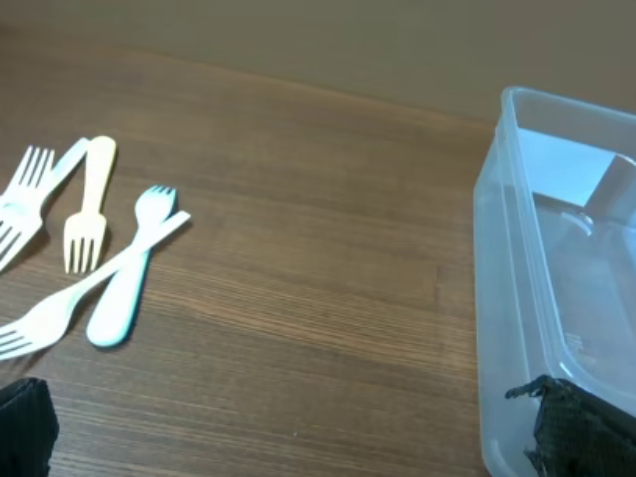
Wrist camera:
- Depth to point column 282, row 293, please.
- 0.335 m.
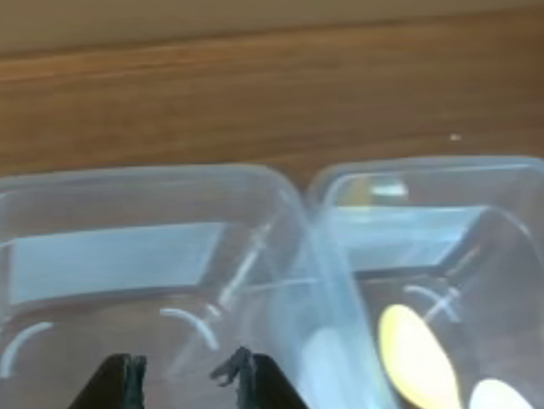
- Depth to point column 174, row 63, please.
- 0.447 m.
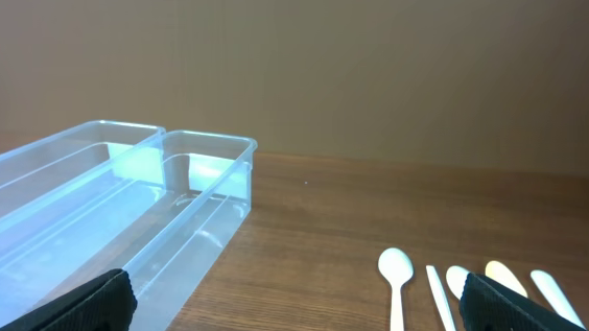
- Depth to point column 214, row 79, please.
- 0.600 m.
